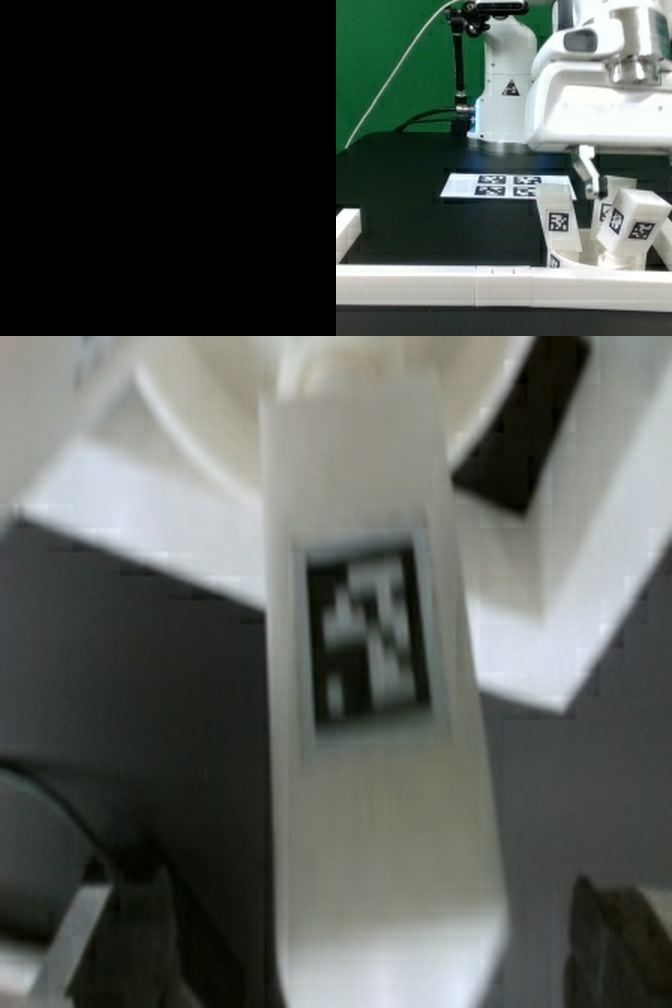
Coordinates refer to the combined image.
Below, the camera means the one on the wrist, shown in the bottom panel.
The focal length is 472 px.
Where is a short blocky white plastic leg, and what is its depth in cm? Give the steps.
Position in the image: (376, 757)
Edges: (271, 699), (475, 691)
Size in the image = √((475 − 271)² + (699 − 691)²) = 204 px
Physical size ≈ 3.5 cm
Depth = focal length × physical size / size in the image = 472 × 3.5 / 204 = 8.1 cm
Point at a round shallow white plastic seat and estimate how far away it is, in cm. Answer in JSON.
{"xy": [166, 442], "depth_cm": 12.9}
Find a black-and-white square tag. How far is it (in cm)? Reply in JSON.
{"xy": [367, 631], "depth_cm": 8.4}
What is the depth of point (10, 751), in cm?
24.3
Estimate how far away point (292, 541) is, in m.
0.088
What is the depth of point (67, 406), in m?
0.065
